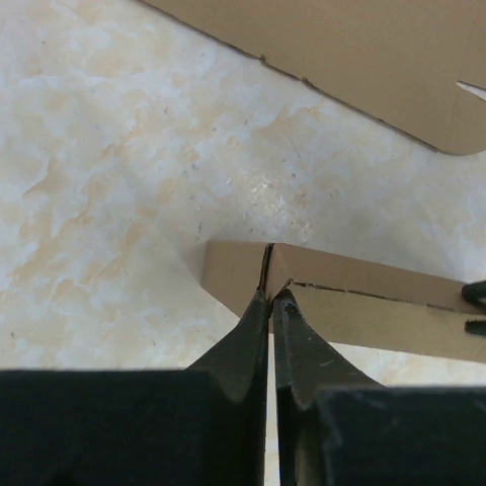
How far am I from the paper box at pixel (x=379, y=306), measured at the fingertips? Measure in m.
0.036 meters
